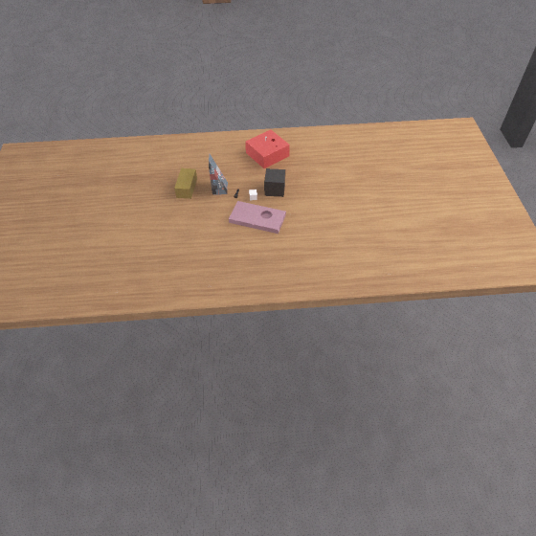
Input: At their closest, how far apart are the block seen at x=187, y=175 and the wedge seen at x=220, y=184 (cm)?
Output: 4
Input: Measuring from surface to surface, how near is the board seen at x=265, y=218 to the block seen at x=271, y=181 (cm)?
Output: 5
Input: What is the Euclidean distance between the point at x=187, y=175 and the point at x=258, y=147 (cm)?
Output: 21
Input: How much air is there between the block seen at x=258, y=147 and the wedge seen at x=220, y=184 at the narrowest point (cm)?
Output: 11
